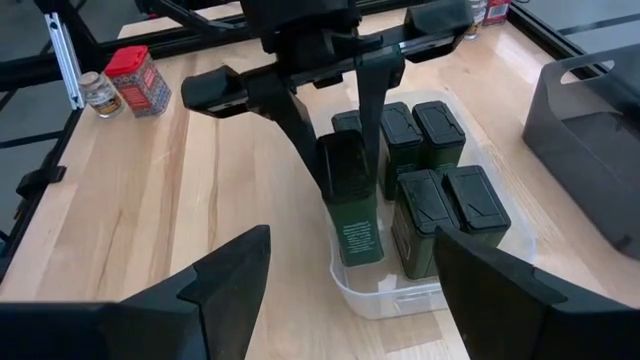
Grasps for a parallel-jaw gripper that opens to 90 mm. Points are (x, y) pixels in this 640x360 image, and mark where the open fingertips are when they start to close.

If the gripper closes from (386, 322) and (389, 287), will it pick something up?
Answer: Yes

